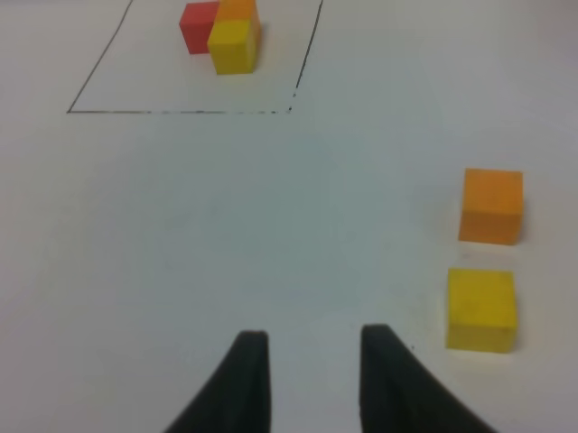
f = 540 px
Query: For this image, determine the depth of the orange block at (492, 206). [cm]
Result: I'd say 39.0 centimeters.
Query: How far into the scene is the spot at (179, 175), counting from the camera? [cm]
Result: It's 51.4 centimeters away.
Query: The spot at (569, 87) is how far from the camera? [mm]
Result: I'd estimate 501 millimeters.
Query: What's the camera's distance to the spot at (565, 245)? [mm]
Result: I'd say 403 millimeters.
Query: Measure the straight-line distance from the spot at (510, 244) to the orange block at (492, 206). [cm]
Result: I get 4.0 centimeters.
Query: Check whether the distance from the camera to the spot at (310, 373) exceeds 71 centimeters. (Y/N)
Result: N
